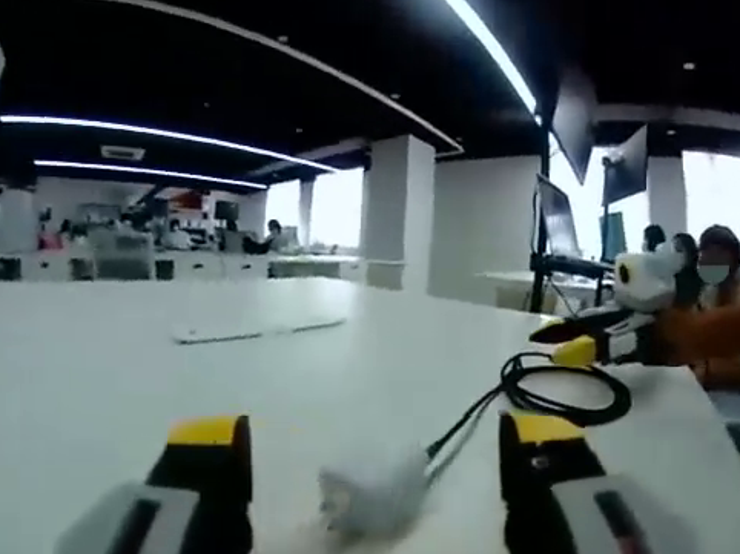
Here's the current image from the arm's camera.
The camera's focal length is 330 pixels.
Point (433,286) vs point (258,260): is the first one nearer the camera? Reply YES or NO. NO.
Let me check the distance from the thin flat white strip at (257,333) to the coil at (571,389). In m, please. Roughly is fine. 0.4 m.
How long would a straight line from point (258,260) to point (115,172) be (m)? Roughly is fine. 4.5 m.
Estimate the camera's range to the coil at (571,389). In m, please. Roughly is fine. 0.3 m.
